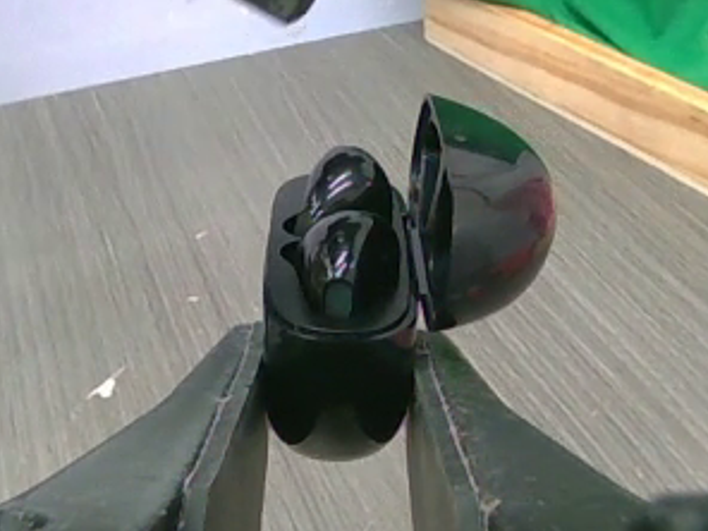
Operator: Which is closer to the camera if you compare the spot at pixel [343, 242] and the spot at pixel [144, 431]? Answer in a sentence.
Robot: The spot at pixel [144, 431] is nearer.
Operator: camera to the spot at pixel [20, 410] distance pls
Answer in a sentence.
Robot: It's roughly 42.0 cm from the lens.
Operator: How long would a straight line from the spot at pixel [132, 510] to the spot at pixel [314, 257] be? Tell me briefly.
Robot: Estimated: 5.1 cm.
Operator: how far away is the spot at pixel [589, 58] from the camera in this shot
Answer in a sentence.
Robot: That's 56.4 cm.
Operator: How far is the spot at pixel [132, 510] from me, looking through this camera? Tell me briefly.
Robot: 7.7 cm or so.
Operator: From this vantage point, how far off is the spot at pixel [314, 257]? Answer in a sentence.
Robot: It's about 12.2 cm away.
